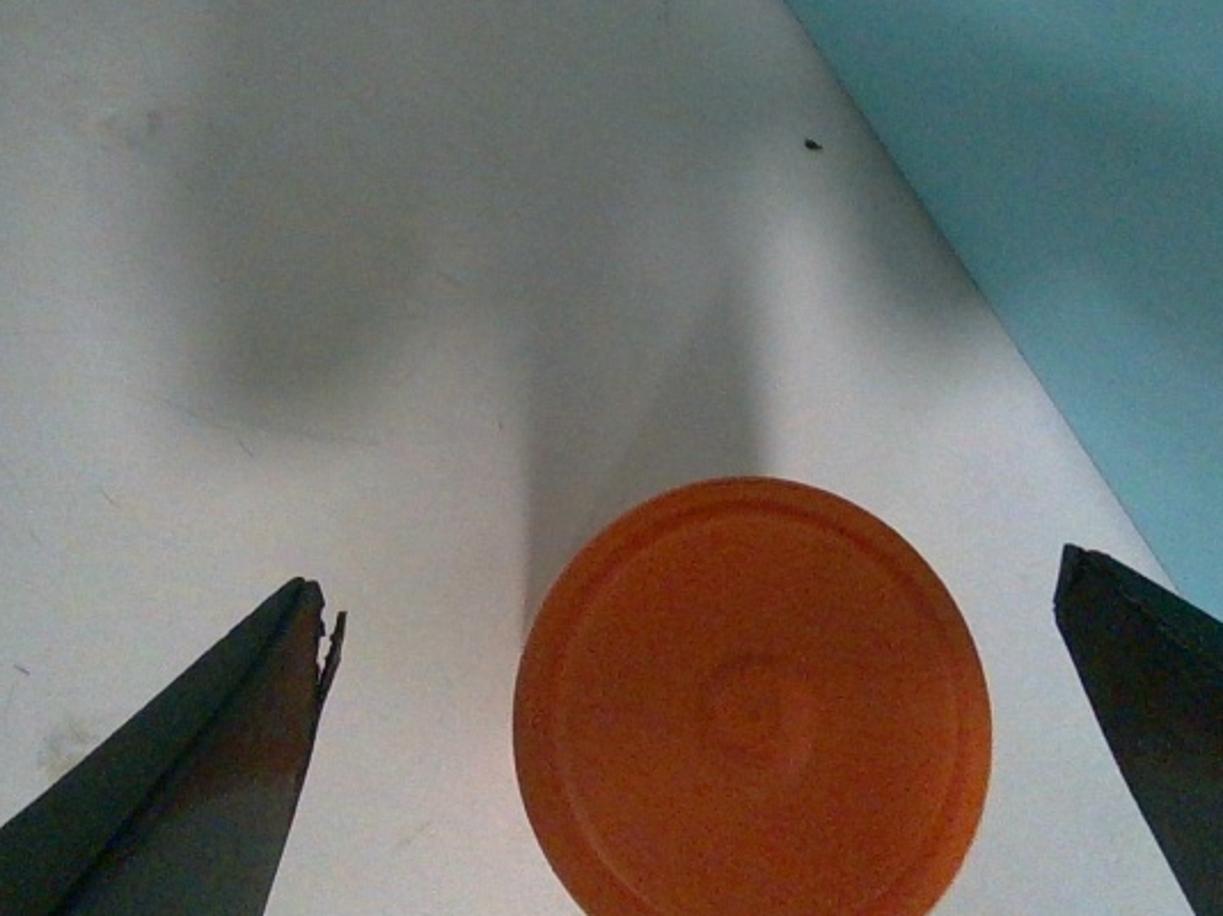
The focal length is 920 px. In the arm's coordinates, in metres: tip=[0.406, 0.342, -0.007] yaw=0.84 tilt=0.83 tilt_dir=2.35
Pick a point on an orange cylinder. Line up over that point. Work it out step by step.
Orange cylinder: at (752, 697)
Going straight down, the gripper lands at: (652, 586)
Gap right in the picture ~ 0.008 m
Gap up in the picture ~ -0.012 m
Picture right, in the arm's axes = (cos(yaw), sin(yaw)) = (cos(0.84), sin(0.84)) = (0.667, 0.745)
Picture up, in the arm's axes = (-sin(yaw), cos(yaw)) = (-0.745, 0.667)
Move = gap right * picture right + gap up * picture up = 0.008 * (0.667, 0.745) + (-0.012) * (-0.745, 0.667) = (0.014, -0.002) m
Goal = tip + move = (0.406, 0.342) + (0.014, -0.002) = (0.420, 0.340) m
Distance to move = sqrt(0.014**2 + (-0.002)**2) = 0.014 m
Already lined up (within 0.02 m)? 0.014 < 0.02, so yes
